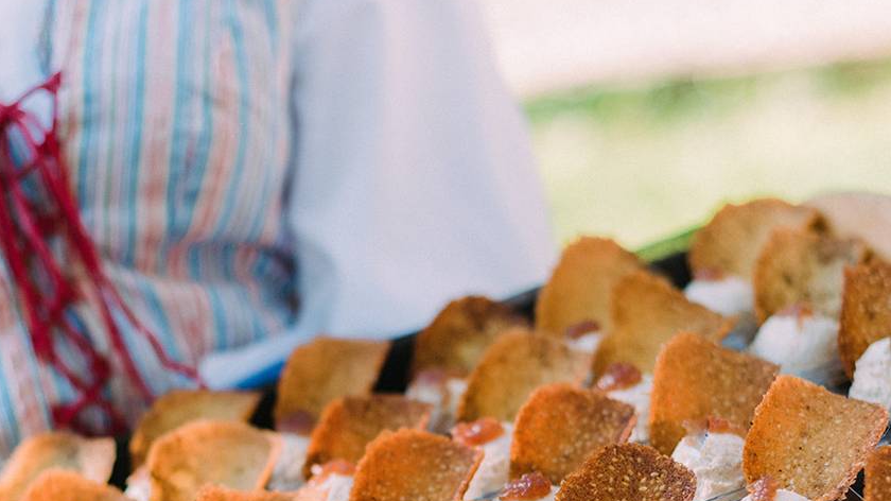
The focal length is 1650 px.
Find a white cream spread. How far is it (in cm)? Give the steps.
Location: (801, 346)
Endpoints: (758, 329), (841, 363)
Apparent span = √((841 - 758)² + (363 - 329)²) = 90 px
Actual span ≈ 4.1 cm
Distance from the camera = focal length · actual span / apparent span = 1650 · 4.1 / 90 = 75.2 cm
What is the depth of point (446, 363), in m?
0.838
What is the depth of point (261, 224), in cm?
91.2
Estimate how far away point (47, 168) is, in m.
0.813
